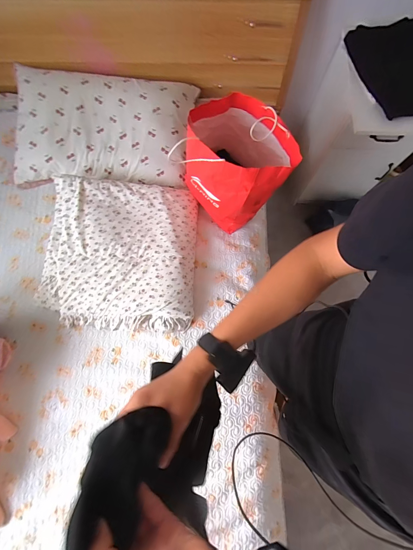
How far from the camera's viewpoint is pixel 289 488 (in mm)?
1261

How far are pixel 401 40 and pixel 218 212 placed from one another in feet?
2.810

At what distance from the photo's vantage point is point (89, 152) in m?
1.019

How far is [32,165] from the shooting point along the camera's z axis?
1028mm

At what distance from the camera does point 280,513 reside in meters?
0.851

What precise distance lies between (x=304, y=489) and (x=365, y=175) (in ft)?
5.006

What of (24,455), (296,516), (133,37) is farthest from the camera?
(296,516)

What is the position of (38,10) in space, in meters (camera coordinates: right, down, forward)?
(-0.563, -0.885, 0.884)

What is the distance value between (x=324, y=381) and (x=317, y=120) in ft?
4.174

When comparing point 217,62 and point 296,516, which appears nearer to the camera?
point 217,62

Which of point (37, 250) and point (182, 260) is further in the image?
point (37, 250)

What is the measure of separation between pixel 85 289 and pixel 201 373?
67.9cm

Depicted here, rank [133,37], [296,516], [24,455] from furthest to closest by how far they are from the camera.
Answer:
1. [296,516]
2. [133,37]
3. [24,455]

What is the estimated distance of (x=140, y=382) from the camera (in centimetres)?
90.1

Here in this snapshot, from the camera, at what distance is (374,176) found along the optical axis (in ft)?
4.032

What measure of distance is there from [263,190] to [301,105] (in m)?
0.708

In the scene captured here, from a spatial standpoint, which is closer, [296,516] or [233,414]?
[233,414]

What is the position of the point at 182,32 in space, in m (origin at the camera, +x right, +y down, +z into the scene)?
(-0.084, -0.834, 0.906)

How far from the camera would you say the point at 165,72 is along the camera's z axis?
1.039 meters

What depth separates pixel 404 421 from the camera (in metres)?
0.249

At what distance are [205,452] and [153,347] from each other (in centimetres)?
45.0

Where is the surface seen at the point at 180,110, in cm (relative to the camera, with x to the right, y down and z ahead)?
(-10.0, -62.8, 100.7)

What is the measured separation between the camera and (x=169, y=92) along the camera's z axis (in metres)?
1.007
